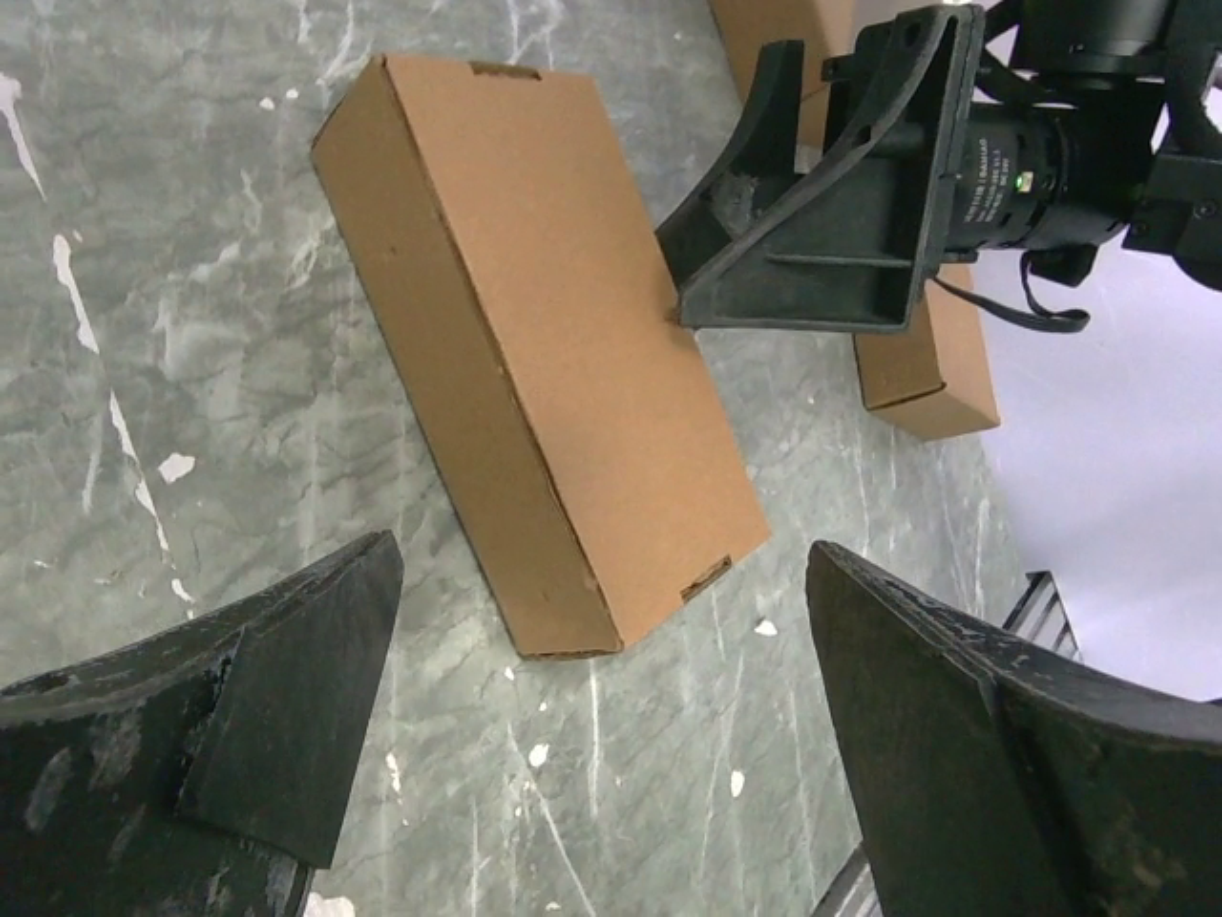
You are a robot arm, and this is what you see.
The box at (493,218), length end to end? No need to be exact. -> 179 mm
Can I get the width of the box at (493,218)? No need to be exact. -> 100 mm
